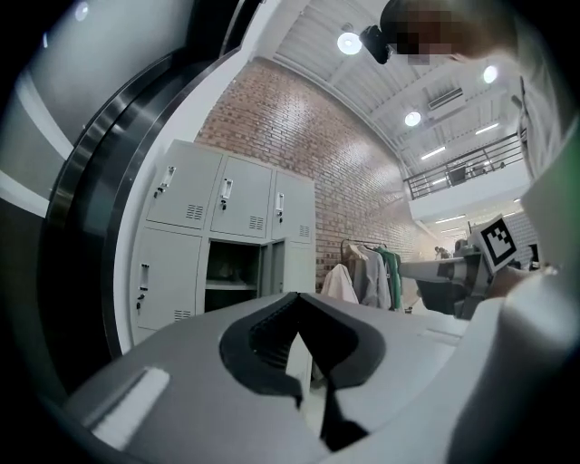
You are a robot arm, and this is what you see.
At what distance from the camera does the point at (x=165, y=291) appear, in centimeters? No need to be exact.
approximately 40 cm
